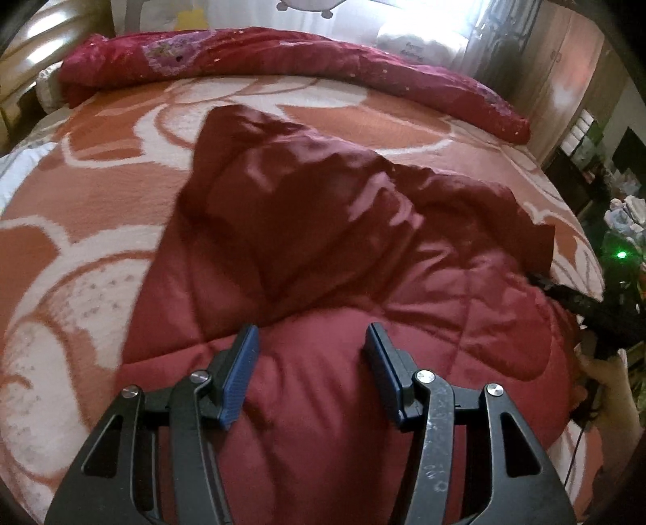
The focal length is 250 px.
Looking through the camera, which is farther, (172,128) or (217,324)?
(172,128)

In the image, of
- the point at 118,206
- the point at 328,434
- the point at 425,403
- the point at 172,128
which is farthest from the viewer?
the point at 172,128

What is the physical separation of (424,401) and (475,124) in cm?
93.0

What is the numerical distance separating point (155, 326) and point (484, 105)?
1.045 metres

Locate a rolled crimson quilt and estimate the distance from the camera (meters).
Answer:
(283,60), 0.494 meters

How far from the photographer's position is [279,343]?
118mm

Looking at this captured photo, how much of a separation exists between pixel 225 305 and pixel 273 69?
0.663 m

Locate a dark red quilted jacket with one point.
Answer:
[323, 250]

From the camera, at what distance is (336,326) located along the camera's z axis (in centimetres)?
12.2

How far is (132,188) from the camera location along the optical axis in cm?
24.9

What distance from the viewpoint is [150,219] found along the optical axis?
23.0cm

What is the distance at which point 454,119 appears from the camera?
0.595 m

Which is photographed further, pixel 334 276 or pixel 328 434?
pixel 334 276

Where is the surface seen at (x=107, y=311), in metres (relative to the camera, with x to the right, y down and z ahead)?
(-0.192, 0.044, 0.173)

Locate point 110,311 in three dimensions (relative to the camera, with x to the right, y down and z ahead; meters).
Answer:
(-0.187, 0.044, 0.174)

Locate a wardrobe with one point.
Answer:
[565,89]

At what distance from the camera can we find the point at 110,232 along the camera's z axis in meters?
0.213

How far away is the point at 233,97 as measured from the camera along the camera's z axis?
413 millimetres

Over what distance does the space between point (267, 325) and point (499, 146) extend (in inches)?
35.14

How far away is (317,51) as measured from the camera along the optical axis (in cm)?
49.5
